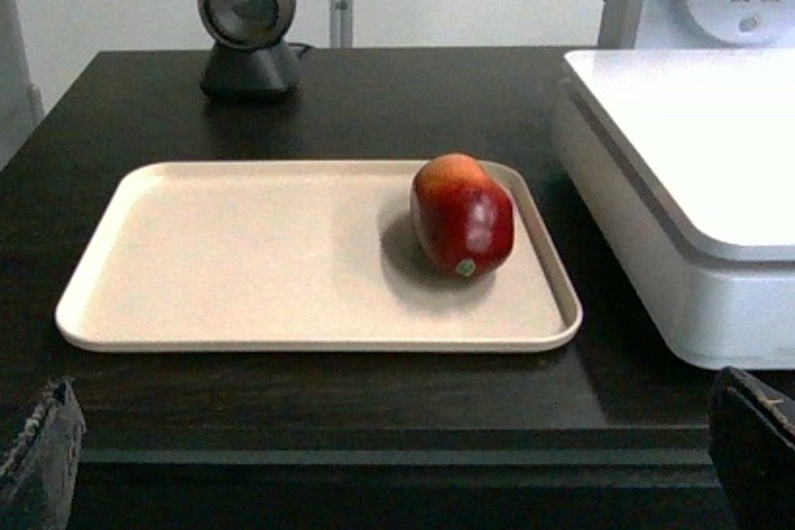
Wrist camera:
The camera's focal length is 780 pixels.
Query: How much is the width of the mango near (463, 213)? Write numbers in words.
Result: seven centimetres
